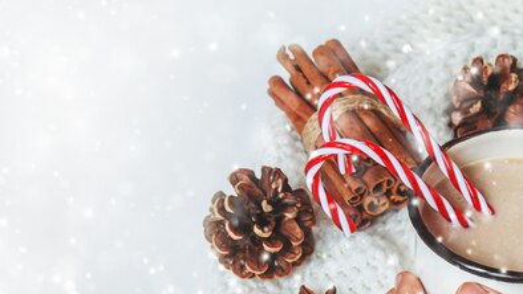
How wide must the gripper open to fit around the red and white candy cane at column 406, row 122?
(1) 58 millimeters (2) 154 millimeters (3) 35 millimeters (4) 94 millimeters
3

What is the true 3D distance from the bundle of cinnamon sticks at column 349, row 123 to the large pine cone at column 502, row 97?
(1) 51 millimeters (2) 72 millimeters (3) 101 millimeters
2

